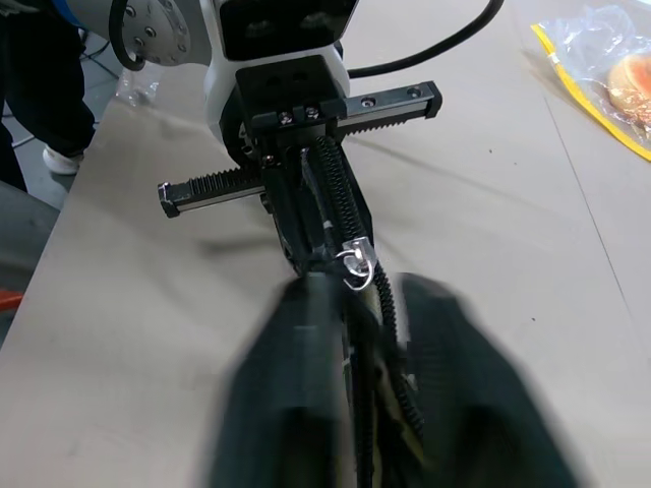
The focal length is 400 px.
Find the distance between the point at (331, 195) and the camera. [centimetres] approx. 12.1 cm
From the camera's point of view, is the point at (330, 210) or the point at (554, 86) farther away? the point at (554, 86)
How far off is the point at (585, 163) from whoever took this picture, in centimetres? approx. 37.0 cm
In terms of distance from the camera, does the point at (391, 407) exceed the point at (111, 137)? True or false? false
